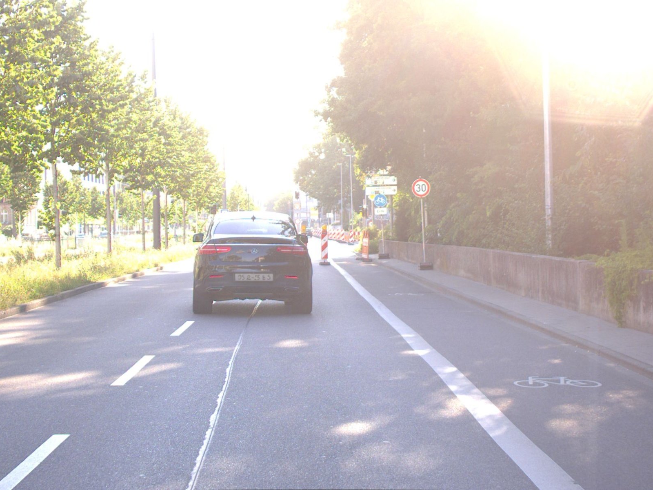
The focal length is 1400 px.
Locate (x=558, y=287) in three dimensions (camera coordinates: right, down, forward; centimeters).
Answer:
(404, 73, 2435)

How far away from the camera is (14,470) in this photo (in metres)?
8.68

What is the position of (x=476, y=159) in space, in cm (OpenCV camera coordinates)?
(440, -250, 4095)

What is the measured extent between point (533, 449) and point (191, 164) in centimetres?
5715

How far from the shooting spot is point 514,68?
36643 mm

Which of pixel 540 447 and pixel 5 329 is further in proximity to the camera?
pixel 5 329

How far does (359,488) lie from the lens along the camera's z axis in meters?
8.09

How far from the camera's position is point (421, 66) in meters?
42.9

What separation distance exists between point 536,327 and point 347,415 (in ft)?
32.1

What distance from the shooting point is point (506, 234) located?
32002 millimetres

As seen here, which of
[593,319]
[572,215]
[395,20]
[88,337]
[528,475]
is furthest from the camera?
[395,20]

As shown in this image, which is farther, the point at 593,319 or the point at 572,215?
the point at 572,215

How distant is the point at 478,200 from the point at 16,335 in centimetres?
2790

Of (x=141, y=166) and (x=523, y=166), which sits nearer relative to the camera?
(x=523, y=166)

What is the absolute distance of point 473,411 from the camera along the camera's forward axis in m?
11.3

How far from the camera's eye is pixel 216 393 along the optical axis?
12.5 meters

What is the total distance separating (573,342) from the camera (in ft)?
58.1

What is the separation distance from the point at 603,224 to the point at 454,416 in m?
17.1

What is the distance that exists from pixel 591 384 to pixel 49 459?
601 cm

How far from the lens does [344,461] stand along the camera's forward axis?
8975mm

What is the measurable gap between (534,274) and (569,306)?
138 inches

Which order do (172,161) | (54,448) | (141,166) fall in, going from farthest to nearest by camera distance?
(172,161), (141,166), (54,448)

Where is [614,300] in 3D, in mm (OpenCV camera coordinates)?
(4007, 772, 19526)
